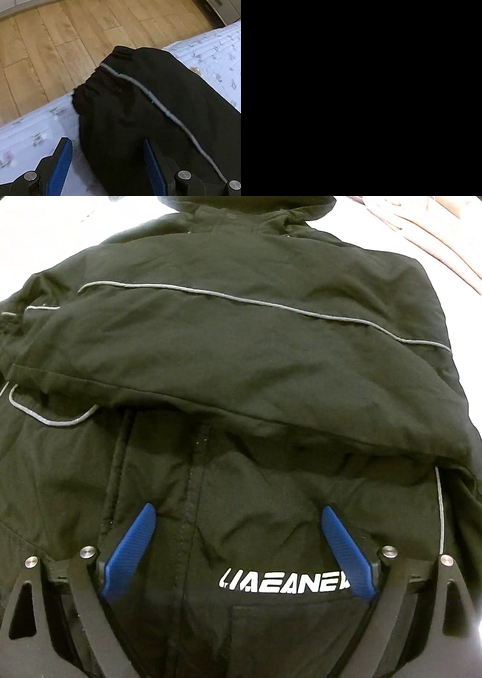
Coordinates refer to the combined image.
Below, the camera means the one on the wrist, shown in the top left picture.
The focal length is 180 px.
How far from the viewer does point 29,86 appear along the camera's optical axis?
607 millimetres

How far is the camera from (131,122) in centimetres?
12.7

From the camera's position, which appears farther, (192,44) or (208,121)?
(192,44)

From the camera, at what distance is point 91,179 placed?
11.9cm

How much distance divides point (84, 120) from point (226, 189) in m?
0.106

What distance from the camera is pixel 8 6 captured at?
1.905 feet

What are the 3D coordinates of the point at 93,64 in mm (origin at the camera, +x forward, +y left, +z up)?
(726, 111, 140)

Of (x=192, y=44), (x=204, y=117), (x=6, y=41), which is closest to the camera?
(x=204, y=117)

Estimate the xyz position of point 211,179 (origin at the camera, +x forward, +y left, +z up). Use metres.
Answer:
(0.127, -0.081, -0.071)

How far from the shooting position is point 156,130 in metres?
0.128

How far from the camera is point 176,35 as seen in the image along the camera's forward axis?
38.22 inches

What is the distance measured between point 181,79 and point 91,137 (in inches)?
3.47

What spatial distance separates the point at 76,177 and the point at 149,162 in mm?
55

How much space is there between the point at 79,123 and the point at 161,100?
0.217ft

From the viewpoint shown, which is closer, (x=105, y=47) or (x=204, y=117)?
(x=204, y=117)

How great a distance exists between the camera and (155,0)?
39.58 inches

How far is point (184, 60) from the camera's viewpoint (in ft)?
0.611
